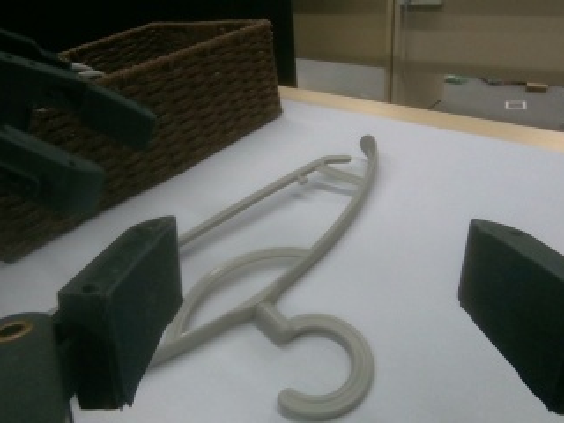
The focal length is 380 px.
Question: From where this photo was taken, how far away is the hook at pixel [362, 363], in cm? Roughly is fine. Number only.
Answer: 21

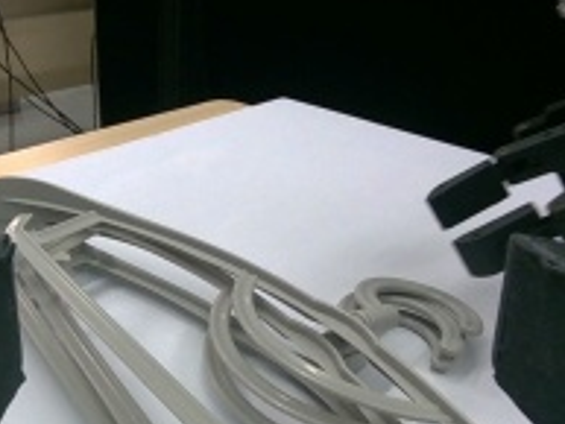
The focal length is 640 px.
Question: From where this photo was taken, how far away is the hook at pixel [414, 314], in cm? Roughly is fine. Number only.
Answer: 36

